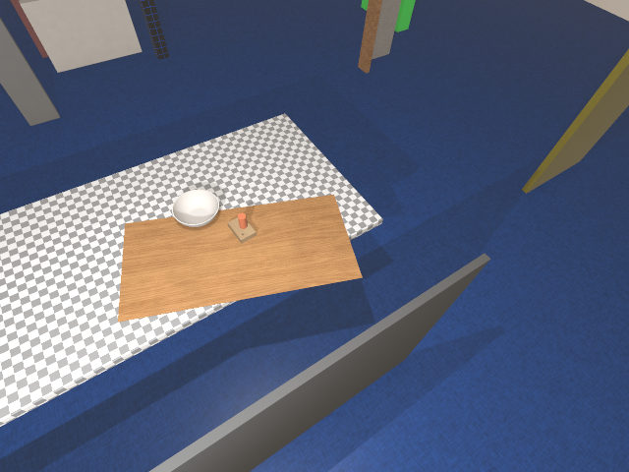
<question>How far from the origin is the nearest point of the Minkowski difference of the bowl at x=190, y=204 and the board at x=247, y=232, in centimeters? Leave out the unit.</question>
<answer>4.1</answer>
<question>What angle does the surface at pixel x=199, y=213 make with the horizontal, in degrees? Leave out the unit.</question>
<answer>0</answer>
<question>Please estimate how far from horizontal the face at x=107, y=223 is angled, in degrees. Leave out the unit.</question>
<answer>0</answer>
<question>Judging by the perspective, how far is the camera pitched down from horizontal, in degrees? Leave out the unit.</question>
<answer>55</answer>
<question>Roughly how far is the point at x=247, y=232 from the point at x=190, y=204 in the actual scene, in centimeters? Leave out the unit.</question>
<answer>22.4</answer>
